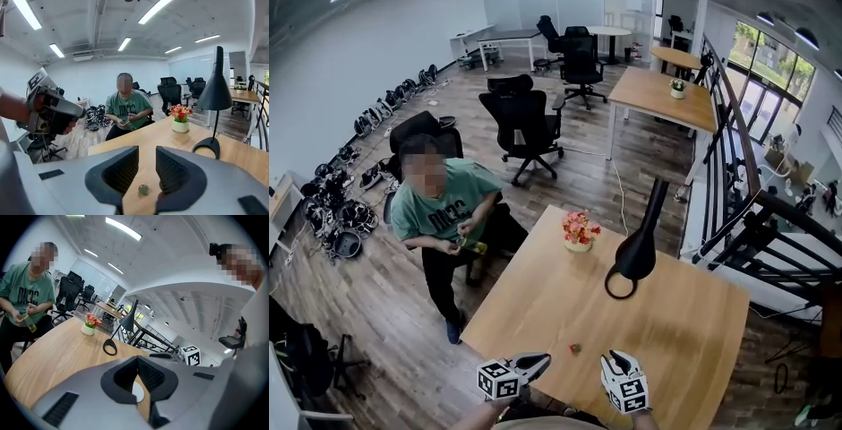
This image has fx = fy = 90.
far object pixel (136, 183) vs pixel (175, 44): pixel (175, 44)
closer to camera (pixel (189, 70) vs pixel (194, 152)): pixel (194, 152)
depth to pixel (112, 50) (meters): 4.21
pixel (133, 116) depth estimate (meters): 1.04
